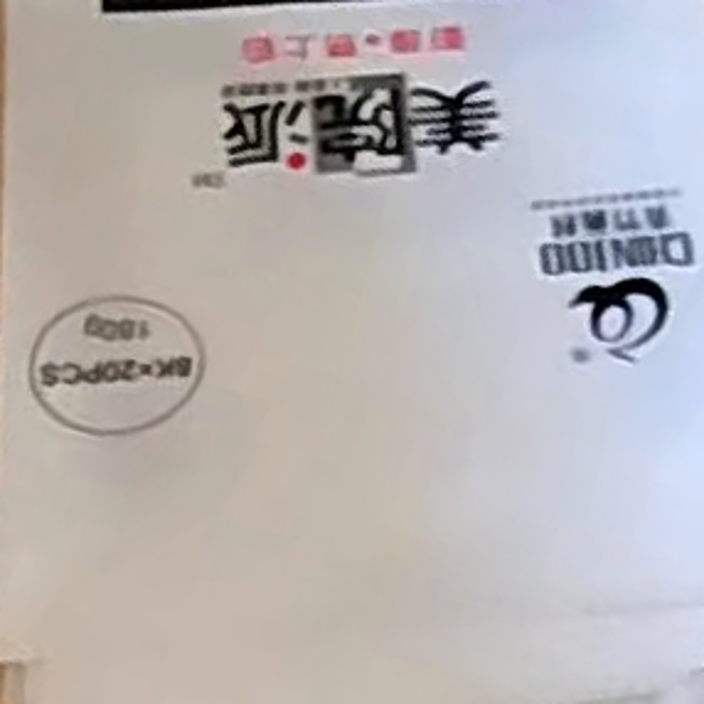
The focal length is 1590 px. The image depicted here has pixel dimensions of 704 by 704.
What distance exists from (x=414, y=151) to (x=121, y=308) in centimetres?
13.3

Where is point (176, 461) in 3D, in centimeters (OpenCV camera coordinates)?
(-6.3, 3.9, 57.4)

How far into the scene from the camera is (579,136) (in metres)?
0.63

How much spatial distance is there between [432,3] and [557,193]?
4.16 inches

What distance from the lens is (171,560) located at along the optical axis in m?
0.56

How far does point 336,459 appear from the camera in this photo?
57.6cm

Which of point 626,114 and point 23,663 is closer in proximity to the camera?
point 23,663

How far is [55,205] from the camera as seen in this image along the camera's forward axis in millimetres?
606

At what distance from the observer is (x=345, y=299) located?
0.60m

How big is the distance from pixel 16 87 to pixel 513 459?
0.811 feet

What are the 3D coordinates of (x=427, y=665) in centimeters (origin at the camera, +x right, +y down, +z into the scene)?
(2.5, 10.6, 54.8)

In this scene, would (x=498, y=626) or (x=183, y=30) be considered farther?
(x=183, y=30)

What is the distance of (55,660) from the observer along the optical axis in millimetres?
541

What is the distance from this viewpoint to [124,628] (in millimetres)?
549

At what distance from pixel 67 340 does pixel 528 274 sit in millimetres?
175

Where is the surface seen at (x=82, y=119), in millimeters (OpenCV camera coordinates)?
(-108, -93, 627)

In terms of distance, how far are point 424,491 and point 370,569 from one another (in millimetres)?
34

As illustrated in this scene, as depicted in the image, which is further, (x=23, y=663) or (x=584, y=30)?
(x=584, y=30)

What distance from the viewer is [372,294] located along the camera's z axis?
60.3cm

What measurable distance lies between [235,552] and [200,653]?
3.7 cm

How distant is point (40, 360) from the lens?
0.58 m
